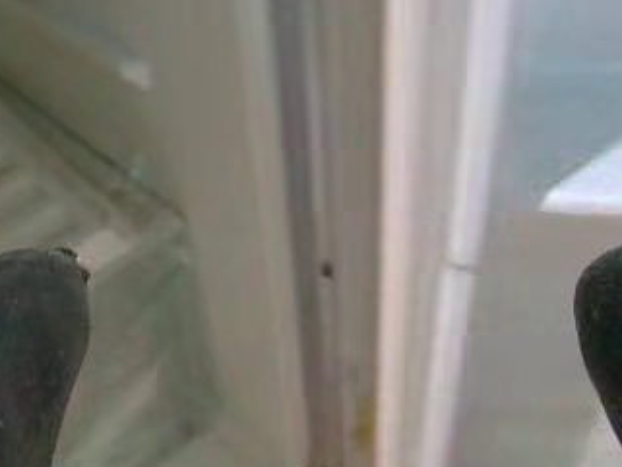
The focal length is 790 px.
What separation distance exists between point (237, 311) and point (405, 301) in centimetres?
16.7

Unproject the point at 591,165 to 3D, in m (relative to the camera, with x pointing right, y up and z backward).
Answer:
(0.096, 0.023, -0.274)

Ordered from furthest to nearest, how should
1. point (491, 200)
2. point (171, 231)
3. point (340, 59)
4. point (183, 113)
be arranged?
1. point (171, 231)
2. point (183, 113)
3. point (340, 59)
4. point (491, 200)

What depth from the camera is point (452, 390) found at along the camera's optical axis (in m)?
0.32

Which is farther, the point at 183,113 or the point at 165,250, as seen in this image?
the point at 165,250

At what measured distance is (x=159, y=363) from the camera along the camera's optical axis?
0.55 m

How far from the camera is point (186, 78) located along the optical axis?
0.39m

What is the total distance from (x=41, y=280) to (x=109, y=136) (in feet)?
1.38

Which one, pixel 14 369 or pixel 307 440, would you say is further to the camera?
pixel 307 440

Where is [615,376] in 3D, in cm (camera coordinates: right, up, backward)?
(3.6, -1.7, -9.4)

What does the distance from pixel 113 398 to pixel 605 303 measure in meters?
0.48

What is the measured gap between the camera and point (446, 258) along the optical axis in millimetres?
263

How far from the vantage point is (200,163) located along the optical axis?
1.423 feet

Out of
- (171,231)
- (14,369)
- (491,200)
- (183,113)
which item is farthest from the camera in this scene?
(171,231)

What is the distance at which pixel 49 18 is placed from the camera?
0.46 meters

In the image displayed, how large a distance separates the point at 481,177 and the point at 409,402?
0.491ft

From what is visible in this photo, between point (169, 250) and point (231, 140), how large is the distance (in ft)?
0.40

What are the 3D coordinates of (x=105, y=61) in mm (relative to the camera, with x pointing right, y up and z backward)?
(-115, 96, -439)

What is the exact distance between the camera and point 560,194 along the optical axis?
10.53 inches

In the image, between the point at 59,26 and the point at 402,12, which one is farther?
the point at 59,26

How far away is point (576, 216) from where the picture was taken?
266 millimetres

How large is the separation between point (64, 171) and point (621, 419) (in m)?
0.45

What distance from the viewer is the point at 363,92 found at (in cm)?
31.7
